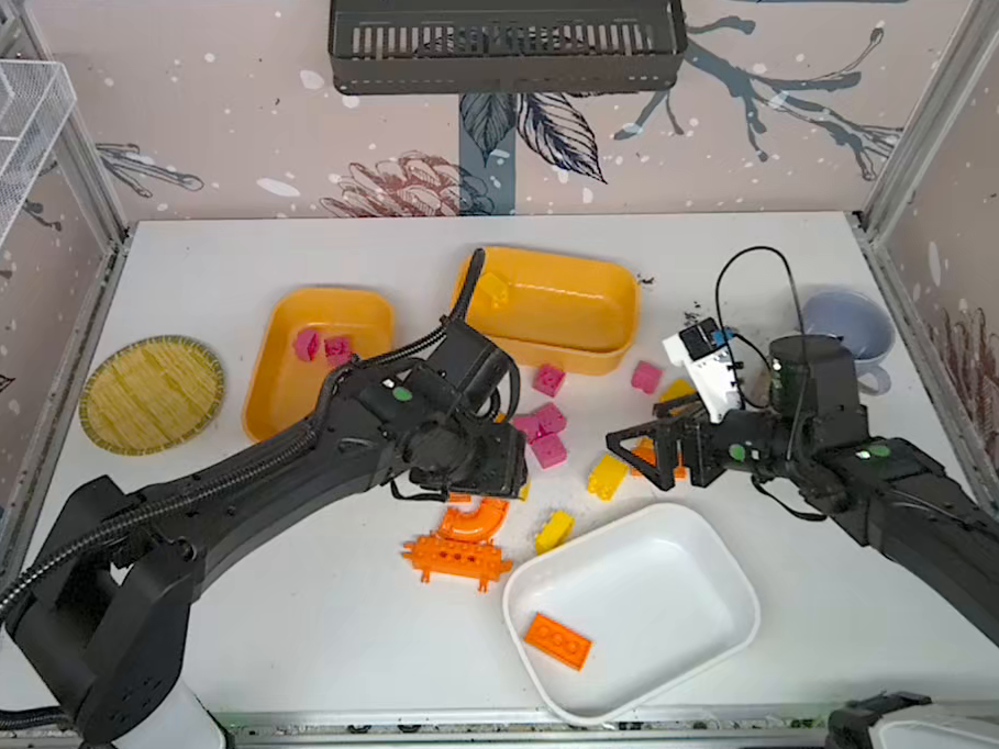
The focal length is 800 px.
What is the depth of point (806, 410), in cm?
66.0
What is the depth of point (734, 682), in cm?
77.5
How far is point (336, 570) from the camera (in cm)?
89.6
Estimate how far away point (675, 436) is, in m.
0.734
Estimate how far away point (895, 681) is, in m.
0.789
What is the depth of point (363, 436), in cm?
57.1
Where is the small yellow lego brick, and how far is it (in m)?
(555, 532), 0.901 m
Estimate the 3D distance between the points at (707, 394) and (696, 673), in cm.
26.9
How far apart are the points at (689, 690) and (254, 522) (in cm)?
45.7
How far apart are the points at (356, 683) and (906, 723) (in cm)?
50.5
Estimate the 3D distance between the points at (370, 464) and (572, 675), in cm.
40.3
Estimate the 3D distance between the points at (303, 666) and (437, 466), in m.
0.305
